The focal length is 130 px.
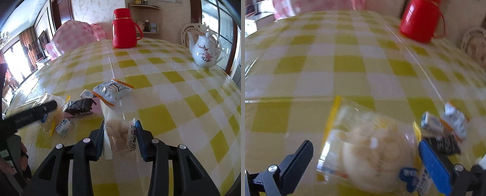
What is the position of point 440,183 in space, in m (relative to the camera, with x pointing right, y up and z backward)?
(0.049, -0.055, -0.059)

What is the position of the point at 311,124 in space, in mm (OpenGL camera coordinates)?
(-64, -31, -140)

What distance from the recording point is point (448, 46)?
55.4 cm

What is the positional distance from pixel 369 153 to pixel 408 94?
14.5 centimetres

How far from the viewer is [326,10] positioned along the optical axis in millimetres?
742

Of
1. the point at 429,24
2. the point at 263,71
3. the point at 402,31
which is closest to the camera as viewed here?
the point at 263,71

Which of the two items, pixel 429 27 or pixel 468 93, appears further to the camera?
pixel 429 27

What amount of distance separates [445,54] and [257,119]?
0.591 metres

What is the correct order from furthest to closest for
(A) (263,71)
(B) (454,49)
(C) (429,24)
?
1. (B) (454,49)
2. (C) (429,24)
3. (A) (263,71)

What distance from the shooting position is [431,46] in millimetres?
435

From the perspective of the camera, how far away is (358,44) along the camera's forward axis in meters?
0.299

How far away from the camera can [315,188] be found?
0.094 meters

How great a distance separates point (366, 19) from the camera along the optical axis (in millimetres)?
493

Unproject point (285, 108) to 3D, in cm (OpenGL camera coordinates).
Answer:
(-10.6, -1.3, -14.6)

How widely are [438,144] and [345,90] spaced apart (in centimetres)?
14.6

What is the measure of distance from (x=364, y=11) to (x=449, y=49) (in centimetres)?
51.0

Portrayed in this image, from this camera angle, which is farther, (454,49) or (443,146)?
(454,49)

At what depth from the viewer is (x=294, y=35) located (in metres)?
0.294

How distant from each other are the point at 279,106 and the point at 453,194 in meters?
0.196

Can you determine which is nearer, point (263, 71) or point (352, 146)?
point (352, 146)

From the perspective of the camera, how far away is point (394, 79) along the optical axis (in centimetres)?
22.9

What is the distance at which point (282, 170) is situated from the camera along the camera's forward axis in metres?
0.060

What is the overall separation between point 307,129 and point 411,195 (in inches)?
5.56
